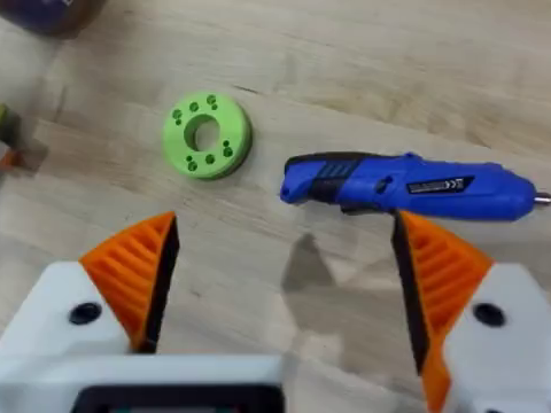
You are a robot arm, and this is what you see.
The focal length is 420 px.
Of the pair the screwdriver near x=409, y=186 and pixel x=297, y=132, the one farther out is pixel x=297, y=132.
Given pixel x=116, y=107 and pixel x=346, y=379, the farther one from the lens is pixel x=116, y=107.
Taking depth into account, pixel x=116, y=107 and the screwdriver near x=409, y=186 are 32.3 centimeters apart.
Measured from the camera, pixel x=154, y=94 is 45.2 centimeters away.
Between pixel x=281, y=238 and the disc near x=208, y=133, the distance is 13.2 centimeters.
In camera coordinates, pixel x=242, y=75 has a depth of 43.0 centimeters.
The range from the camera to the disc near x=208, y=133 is 42.9 centimeters.
